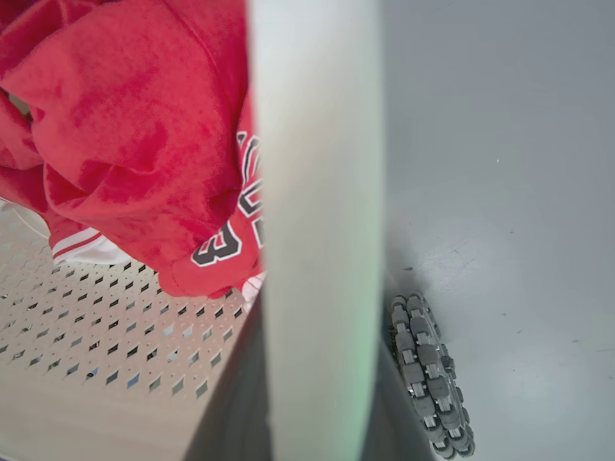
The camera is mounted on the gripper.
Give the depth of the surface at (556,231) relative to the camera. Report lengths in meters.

I'd estimate 0.400m.

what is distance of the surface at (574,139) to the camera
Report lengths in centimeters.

36.9cm from the camera.

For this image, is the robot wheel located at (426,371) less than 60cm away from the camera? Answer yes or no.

yes

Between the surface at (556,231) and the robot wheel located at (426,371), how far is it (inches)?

Estimated: 10.3in.

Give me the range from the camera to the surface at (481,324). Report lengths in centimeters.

Maybe 46.1cm.

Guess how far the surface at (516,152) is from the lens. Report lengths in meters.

The camera is 0.384m from the surface at (516,152).

